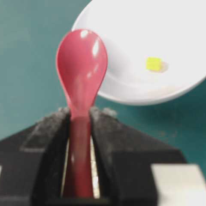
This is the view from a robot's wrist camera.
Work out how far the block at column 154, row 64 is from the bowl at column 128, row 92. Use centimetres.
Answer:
4.1 centimetres
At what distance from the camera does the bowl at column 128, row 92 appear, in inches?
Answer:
11.6 inches
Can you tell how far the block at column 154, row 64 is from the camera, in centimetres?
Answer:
29.8 centimetres
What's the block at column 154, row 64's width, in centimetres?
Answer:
1.7 centimetres
